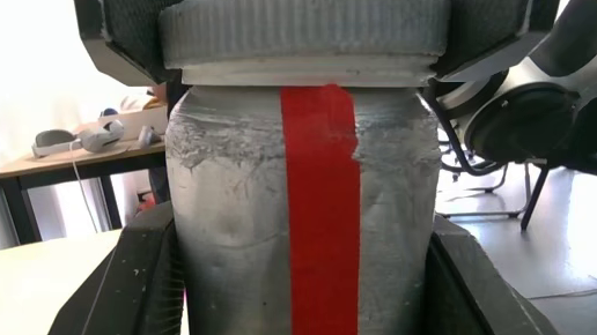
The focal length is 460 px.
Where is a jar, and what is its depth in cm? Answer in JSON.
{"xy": [295, 290], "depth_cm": 6.7}
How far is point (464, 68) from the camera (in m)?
0.070
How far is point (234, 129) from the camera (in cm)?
6.6
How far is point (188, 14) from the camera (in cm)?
6.6
